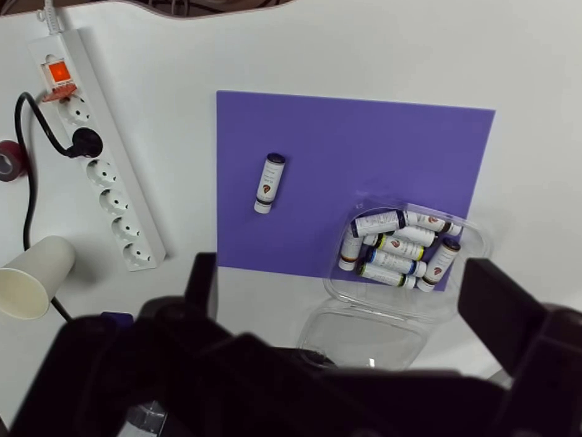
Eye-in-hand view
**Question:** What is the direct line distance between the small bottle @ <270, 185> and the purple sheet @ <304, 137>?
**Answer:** Around 0.073 m.

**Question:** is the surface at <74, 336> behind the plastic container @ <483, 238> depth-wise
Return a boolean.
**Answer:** false

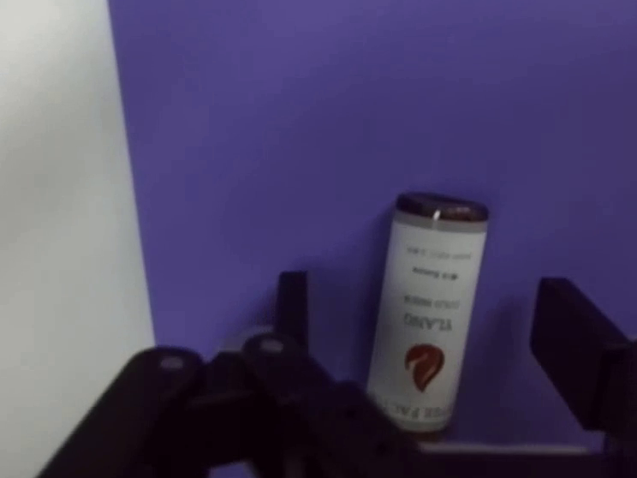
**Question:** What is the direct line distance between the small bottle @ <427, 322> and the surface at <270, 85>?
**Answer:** Around 0.073 m.

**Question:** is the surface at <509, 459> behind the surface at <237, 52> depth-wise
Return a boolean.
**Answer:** false

